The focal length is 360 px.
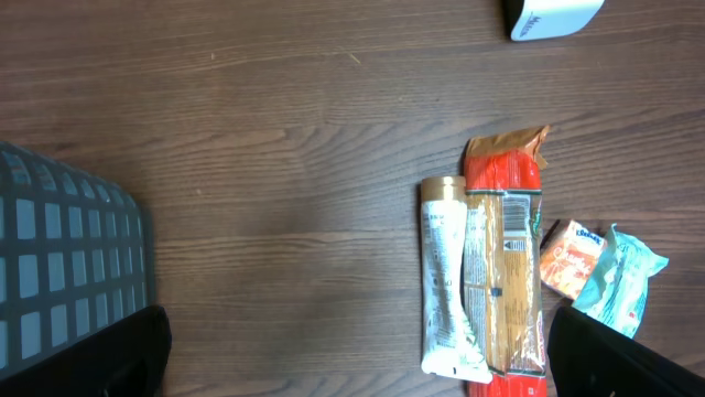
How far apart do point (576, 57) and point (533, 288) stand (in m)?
0.286

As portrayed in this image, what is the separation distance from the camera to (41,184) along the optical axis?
0.790 feet

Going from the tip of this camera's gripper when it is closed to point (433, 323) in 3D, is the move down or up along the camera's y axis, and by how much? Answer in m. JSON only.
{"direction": "down", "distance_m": 0.097}

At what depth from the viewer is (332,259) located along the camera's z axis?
0.410 meters

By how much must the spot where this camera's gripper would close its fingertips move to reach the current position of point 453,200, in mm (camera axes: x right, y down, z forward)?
(104, -33, 278)

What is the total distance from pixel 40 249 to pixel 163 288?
0.190 meters

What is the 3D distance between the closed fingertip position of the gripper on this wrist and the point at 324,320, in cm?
32.8

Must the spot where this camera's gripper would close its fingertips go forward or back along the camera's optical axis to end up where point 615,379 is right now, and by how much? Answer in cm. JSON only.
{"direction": "back", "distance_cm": 2.7}

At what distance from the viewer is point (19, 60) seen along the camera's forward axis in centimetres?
43.5

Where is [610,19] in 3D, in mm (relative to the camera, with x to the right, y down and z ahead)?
(315, -221, 434)

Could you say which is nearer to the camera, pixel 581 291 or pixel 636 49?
pixel 581 291

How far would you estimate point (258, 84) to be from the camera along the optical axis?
0.430 meters

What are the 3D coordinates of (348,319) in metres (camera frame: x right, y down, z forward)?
(-0.006, 0.135, 0.405)

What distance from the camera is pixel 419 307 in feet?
1.329

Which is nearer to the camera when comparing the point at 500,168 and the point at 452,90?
the point at 500,168

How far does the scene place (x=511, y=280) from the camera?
1.185 ft

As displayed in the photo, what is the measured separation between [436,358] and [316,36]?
392 millimetres

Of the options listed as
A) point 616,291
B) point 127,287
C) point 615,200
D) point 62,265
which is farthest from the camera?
point 615,200

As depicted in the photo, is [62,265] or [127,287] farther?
[127,287]

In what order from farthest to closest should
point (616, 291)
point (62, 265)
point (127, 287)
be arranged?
1. point (616, 291)
2. point (127, 287)
3. point (62, 265)

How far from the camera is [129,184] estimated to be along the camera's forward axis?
420 millimetres

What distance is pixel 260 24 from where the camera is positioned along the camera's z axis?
0.437 meters

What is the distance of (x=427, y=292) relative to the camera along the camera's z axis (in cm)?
38.9

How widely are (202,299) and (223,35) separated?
1.037ft

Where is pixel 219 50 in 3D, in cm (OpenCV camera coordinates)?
(-16.4, -18.2, 43.4)

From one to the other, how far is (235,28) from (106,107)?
0.600ft

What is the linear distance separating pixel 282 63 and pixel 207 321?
1.033 ft
